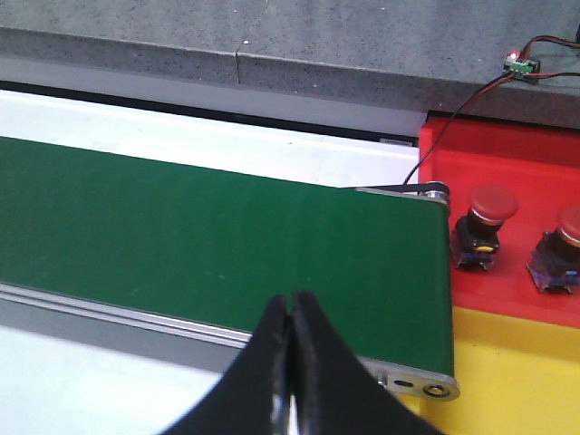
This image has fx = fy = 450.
Query: depth from camera for the point at (427, 323)
No need to be exact.
Result: Around 12 inches.
Query: distance camera the point at (427, 207)
No need to be exact.
Result: Around 14 inches.
Query: Which is closer to where the photo was taken from, the point at (296, 294) or the point at (88, 18)?
Result: The point at (296, 294).
